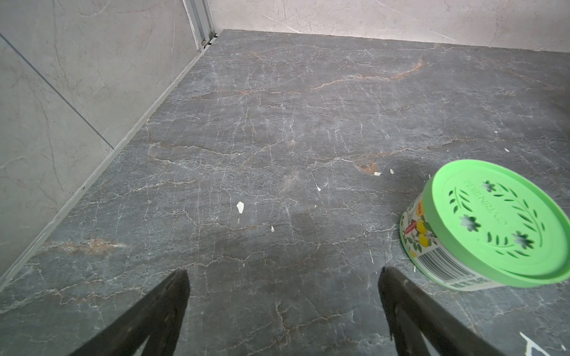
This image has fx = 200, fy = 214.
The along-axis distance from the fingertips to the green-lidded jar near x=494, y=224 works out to 2.1cm.
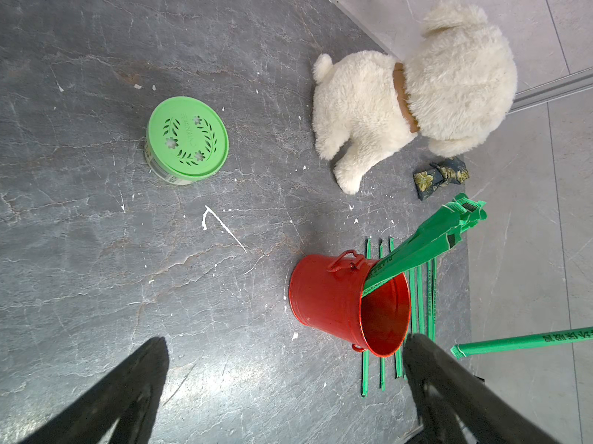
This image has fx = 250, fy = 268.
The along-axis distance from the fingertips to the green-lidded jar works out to 15.4cm.
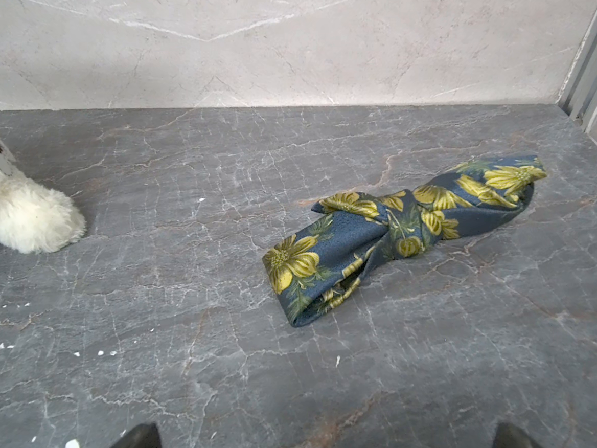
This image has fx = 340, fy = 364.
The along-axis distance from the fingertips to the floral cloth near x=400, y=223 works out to 13.3cm.
